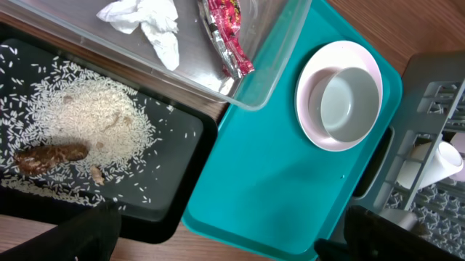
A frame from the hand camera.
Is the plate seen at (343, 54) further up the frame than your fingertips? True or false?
True

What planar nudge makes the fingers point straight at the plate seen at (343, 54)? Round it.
18 centimeters to the right, then 1 centimeter up

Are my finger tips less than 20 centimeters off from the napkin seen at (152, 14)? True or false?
False

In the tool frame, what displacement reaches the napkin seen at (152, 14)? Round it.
9 centimeters to the left, 7 centimeters up and 21 centimeters forward

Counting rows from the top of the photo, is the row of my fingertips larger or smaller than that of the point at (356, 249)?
Smaller

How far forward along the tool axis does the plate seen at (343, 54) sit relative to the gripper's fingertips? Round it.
Approximately 34 centimeters

